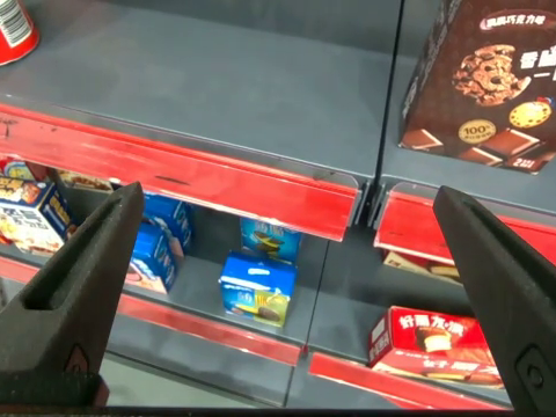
Q: Estimate how far from the lens the red shelf rail @ (243, 187) is. I need it in millimetres. A rough figure will do.
A: 250 millimetres
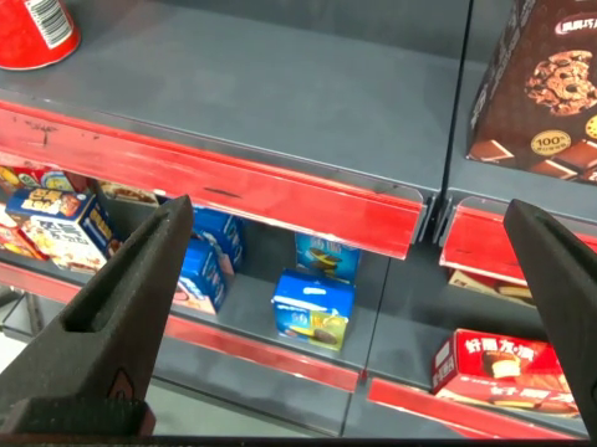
Q: Estimate how far from the lens the red shelf rail @ (301, 188) is. I need it in millimetres. A rough figure will do.
A: 246 millimetres
